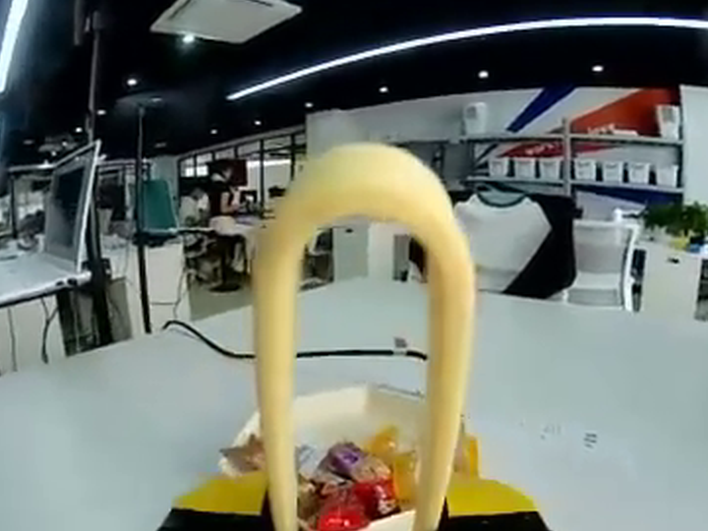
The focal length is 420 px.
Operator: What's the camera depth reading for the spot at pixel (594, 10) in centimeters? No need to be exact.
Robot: 269 cm
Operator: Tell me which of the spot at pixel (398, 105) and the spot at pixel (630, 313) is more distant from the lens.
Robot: the spot at pixel (398, 105)
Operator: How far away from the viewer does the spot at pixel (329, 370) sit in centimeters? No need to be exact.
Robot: 55 cm
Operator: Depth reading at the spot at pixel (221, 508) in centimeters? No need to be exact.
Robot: 8 cm
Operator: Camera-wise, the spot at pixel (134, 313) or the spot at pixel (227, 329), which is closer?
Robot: the spot at pixel (227, 329)
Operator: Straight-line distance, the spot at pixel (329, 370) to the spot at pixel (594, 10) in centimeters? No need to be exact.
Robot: 389 cm
